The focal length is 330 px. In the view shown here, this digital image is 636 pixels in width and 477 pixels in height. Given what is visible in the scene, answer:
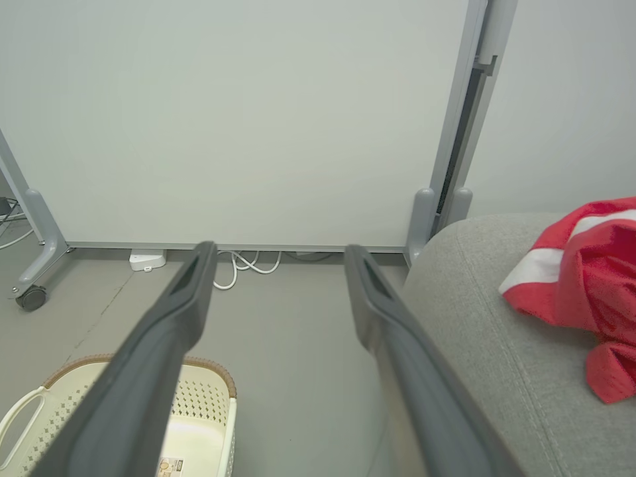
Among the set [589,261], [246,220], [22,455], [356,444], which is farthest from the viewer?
[246,220]

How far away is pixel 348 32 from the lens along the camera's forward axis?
0.544 m

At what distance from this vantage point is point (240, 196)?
0.729 m

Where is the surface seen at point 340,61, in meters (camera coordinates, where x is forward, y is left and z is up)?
(0.570, -0.039, 0.312)

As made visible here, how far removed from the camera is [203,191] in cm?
72.0

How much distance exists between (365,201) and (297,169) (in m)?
0.171

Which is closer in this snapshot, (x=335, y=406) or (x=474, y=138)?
(x=335, y=406)

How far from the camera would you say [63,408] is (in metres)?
0.432

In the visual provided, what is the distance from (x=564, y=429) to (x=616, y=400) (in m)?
0.040

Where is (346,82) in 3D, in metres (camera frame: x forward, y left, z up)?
(0.591, -0.050, 0.283)

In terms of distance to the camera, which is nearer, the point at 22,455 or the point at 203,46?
the point at 22,455

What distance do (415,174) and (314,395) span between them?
1.581 feet

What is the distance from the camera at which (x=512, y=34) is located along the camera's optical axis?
0.548 m

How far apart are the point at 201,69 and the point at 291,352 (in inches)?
22.54

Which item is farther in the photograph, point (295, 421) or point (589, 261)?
point (295, 421)

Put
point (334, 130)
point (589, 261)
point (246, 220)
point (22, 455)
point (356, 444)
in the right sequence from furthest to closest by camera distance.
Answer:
point (246, 220)
point (334, 130)
point (356, 444)
point (22, 455)
point (589, 261)

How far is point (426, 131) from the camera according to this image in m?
0.648

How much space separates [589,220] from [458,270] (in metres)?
0.146

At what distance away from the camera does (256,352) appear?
2.135 feet

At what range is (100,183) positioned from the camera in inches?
27.71

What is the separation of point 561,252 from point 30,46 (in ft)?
2.851

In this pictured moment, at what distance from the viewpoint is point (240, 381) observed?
596mm

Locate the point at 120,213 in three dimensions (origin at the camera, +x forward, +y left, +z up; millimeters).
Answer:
(754, 490, 62)
